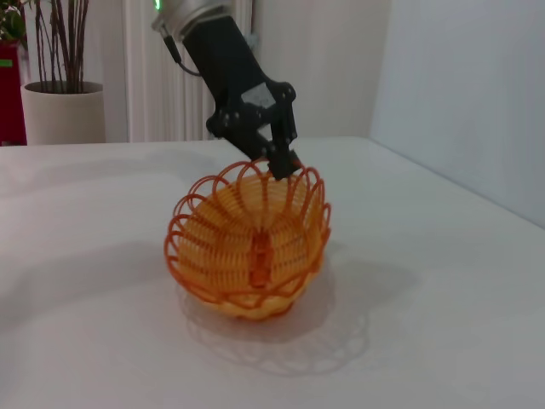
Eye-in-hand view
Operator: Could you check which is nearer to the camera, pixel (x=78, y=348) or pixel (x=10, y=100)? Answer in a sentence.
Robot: It looks like pixel (x=78, y=348) is nearer.
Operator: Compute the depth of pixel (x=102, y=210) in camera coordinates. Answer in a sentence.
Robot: The camera is 0.516m from pixel (x=102, y=210).
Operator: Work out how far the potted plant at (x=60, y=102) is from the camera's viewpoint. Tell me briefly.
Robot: Somewhere near 1.861m.
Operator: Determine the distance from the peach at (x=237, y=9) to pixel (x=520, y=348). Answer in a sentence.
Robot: No peach in view, so I can't say.
